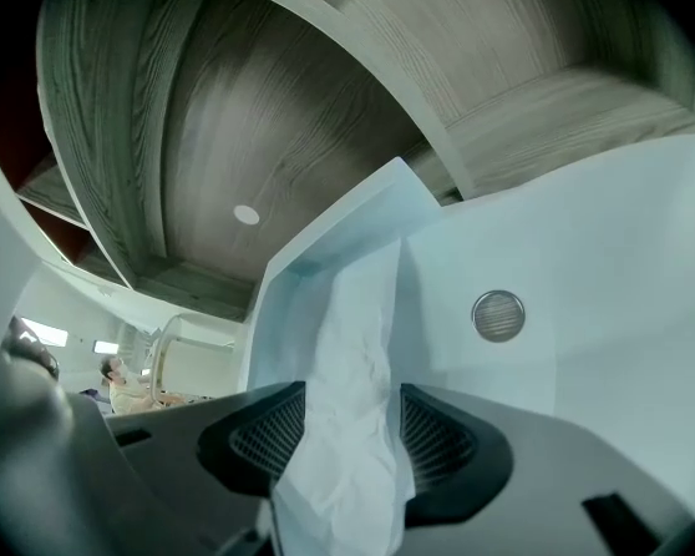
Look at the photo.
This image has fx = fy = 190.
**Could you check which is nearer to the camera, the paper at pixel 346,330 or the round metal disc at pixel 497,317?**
round metal disc

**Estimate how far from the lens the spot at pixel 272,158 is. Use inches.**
8.9

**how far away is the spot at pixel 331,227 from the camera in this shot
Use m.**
0.133

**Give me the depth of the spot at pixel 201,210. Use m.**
0.299

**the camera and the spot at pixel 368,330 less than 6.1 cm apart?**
No.

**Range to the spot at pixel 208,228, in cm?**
34.6

